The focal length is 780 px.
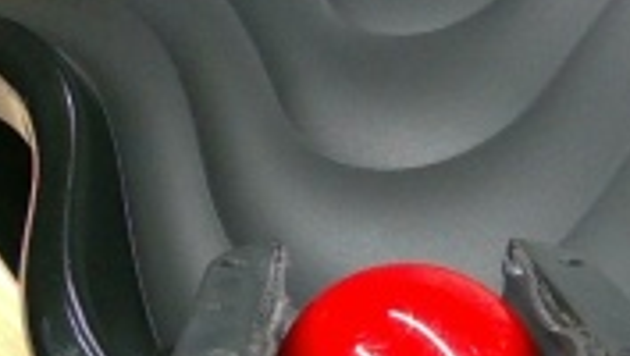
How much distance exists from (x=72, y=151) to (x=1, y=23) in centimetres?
5.1

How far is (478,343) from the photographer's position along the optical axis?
0.259 ft

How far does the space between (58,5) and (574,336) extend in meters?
0.16

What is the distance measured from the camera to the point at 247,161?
0.15 metres

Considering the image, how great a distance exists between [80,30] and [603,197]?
125mm

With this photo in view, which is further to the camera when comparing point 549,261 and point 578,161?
point 578,161

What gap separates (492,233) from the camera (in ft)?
0.39

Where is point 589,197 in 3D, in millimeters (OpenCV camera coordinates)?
(41, 3, 114)

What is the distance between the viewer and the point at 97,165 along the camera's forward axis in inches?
5.92

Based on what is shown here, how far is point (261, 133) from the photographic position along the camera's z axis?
0.15 m

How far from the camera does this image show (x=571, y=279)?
0.281 feet

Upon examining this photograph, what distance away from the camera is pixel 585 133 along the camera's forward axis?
12.1 centimetres

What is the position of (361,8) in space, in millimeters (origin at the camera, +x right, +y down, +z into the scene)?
(10, -34, 162)

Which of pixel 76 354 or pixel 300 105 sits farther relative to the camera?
pixel 300 105

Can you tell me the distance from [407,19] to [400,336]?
0.292 feet

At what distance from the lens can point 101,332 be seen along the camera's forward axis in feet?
0.37

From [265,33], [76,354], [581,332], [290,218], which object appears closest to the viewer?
[581,332]

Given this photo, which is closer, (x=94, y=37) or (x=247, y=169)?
(x=247, y=169)

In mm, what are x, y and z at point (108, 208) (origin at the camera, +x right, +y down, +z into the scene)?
(-38, 6, 143)

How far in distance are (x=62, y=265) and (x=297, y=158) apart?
4.6cm

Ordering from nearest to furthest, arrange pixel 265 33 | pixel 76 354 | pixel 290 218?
1. pixel 76 354
2. pixel 290 218
3. pixel 265 33

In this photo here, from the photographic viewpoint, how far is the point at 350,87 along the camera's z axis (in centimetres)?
14.9

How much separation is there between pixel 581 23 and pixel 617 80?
0.051 feet
